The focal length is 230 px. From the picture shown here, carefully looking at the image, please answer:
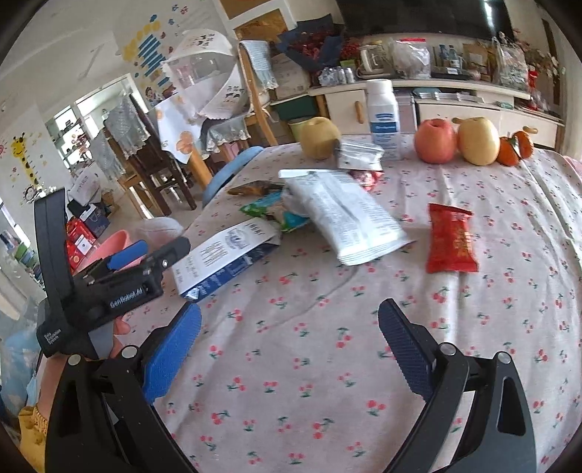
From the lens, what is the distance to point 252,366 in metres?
0.174

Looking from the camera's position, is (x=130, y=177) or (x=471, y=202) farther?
(x=130, y=177)

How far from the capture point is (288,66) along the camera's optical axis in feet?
4.012

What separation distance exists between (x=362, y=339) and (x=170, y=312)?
0.227 m

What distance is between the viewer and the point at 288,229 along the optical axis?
0.256 m

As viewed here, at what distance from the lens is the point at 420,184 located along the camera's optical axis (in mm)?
273

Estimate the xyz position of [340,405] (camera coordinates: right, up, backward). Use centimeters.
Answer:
(3.6, -12.2, -13.0)

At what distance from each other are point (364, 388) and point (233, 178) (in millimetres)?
451

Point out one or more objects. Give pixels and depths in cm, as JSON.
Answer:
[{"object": "silver packet", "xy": [359, 156], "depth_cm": 25.6}, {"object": "red apple", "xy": [436, 141], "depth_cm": 26.4}, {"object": "brown wrapper", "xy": [252, 188], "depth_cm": 36.9}, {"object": "red snack packet", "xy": [451, 238], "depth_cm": 17.7}, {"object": "yellow pear", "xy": [320, 137], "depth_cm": 37.1}, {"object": "green wrapper", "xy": [269, 212], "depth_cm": 27.7}]

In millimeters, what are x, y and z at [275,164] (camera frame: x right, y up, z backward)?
(-33, 148, -456)

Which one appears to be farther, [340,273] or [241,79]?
[241,79]

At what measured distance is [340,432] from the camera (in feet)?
0.370

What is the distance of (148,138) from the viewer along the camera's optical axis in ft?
3.700

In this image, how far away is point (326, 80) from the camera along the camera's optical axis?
3.550ft

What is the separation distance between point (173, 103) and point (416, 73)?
1.392 m

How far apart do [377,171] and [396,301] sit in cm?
16.6

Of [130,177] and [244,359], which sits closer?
[244,359]

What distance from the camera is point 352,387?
0.137 metres
